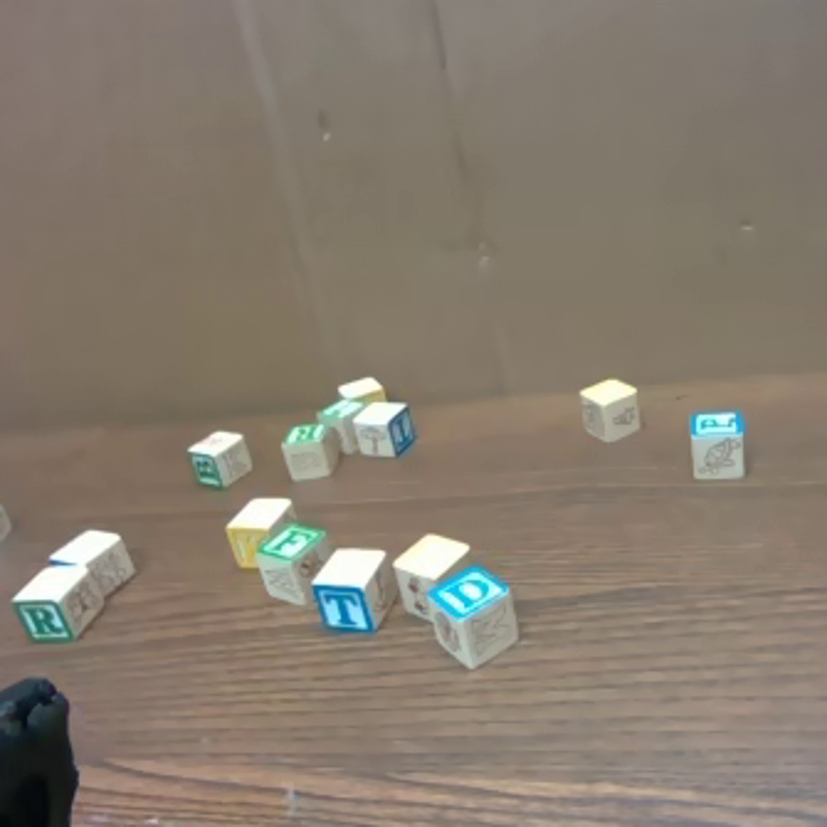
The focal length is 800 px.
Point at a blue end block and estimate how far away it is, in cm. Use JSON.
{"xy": [477, 615], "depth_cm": 36.4}
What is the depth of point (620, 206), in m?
0.573
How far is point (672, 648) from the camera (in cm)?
36.1
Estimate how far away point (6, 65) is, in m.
0.638
